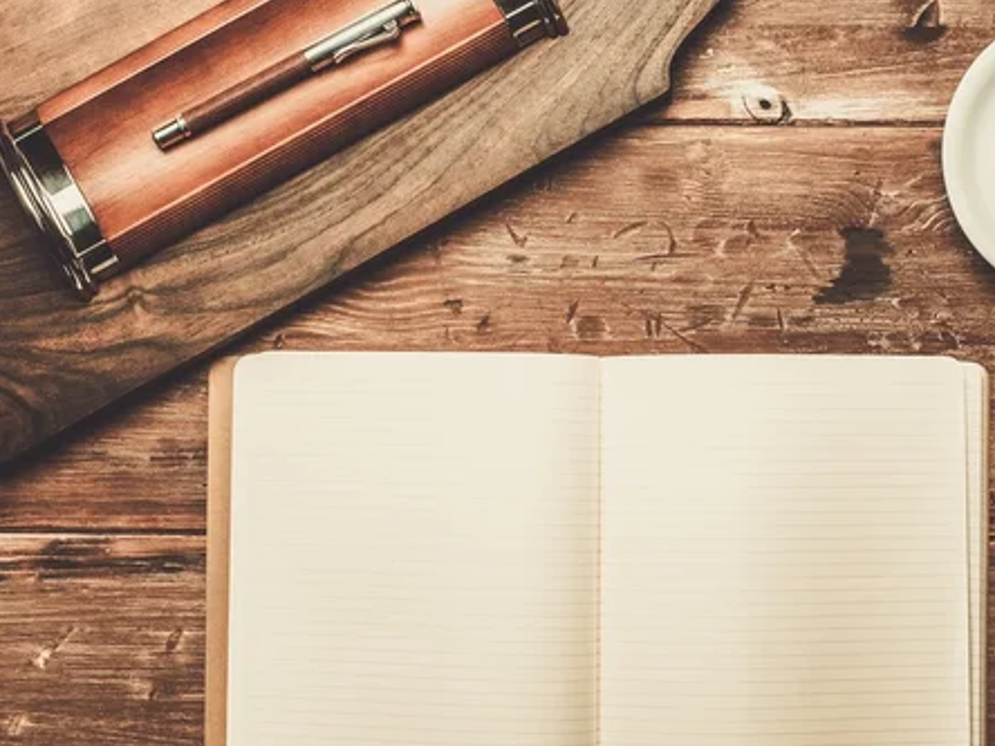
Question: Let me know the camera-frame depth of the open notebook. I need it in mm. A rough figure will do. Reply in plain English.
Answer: It's roughly 911 mm from the lens.

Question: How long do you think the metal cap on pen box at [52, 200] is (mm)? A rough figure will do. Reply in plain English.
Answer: Somewhere around 78 mm.

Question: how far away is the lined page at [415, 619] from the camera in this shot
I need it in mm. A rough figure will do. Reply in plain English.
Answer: About 910 mm.

